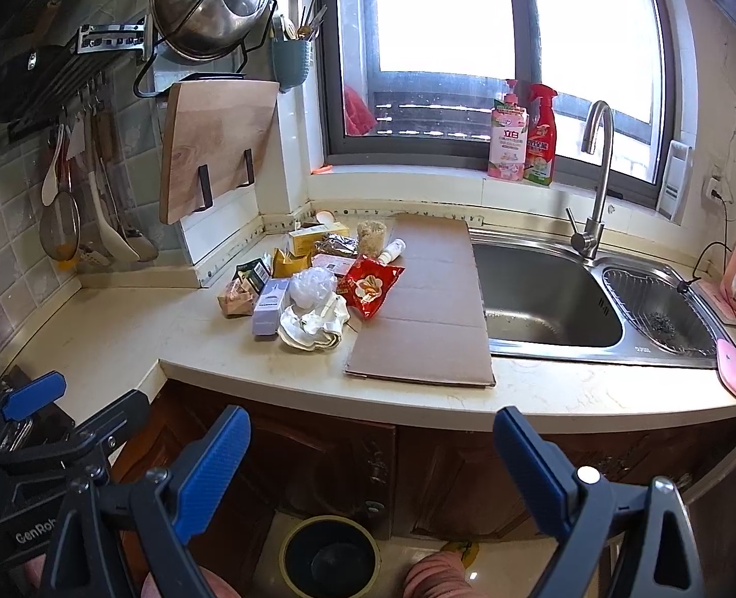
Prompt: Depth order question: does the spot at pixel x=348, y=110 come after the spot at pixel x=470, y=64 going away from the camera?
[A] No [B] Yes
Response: B

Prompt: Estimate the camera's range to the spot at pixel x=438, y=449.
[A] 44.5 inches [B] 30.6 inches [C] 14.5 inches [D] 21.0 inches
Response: C

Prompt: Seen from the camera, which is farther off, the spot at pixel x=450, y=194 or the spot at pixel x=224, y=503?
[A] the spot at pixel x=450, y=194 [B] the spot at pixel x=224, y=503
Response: A

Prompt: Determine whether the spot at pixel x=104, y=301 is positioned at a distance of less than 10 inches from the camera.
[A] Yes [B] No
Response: B

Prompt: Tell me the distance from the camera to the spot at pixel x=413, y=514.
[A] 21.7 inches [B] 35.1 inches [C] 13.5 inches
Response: A

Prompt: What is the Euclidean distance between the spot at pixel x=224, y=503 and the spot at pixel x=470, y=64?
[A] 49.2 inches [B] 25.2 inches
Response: A

